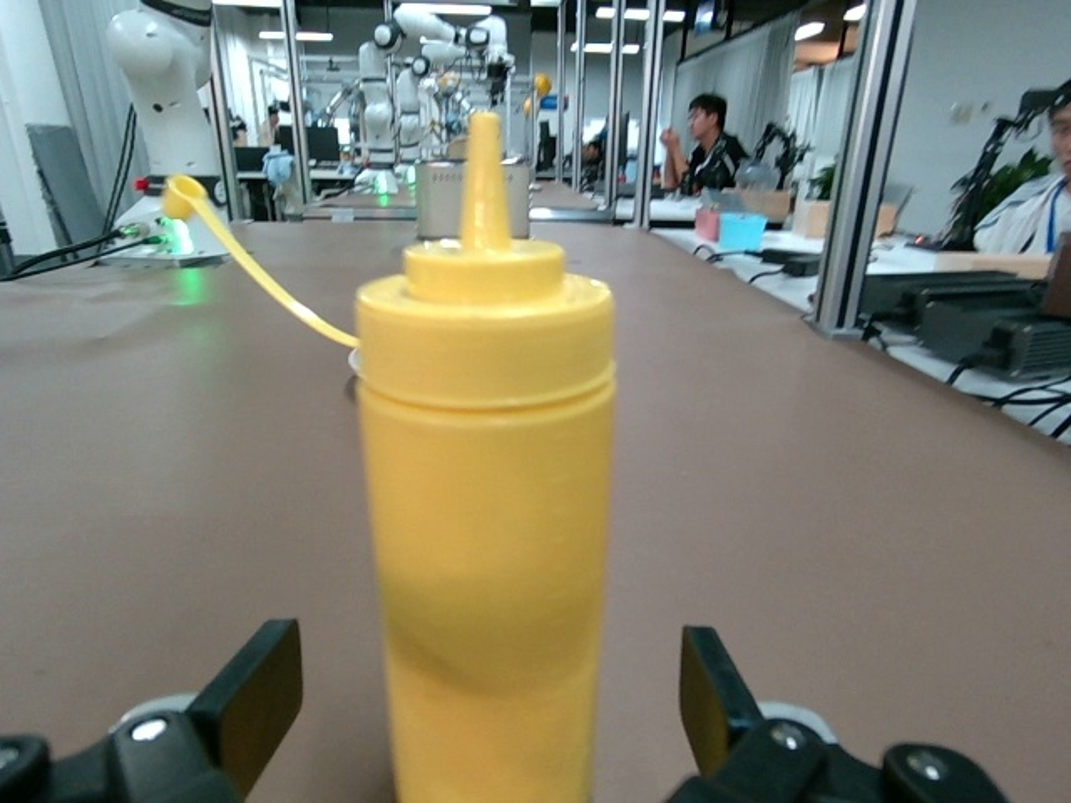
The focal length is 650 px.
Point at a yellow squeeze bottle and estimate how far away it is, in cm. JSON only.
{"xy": [486, 343], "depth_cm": 12.2}
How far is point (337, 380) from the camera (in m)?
0.582
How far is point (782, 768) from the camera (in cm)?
9.6
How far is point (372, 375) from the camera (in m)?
0.134
